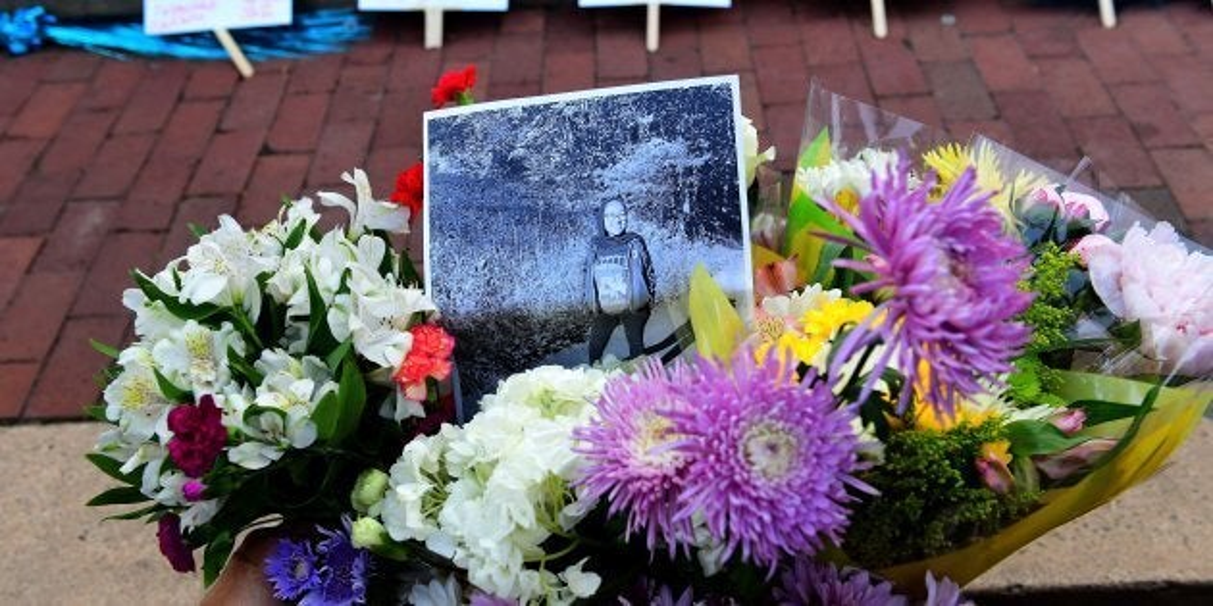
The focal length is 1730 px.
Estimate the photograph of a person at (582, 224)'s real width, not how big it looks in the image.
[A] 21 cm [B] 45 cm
A
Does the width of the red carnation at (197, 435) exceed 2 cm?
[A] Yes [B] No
A
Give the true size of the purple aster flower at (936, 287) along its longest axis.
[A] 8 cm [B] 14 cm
B
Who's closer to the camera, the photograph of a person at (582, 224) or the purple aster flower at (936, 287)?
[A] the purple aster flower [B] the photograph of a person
A
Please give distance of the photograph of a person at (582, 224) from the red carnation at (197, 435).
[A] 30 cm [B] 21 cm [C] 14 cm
A
